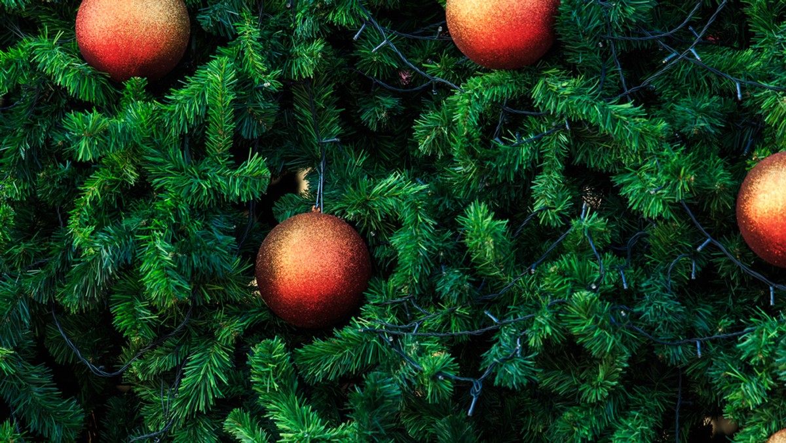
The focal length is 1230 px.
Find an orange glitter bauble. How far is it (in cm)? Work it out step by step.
Position in the image: (313, 270)
Edges: (284, 320), (341, 219)
Size in pixels = sqrt((341 - 284)**2 + (320 - 219)**2) = 116 px
True size ~ 15.0 cm
Depth = focal length * true size / size in pixels = 1230 * 15.0 / 116 = 159.1 cm
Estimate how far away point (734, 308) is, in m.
1.52
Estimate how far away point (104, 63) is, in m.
1.66
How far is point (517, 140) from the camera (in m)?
1.60
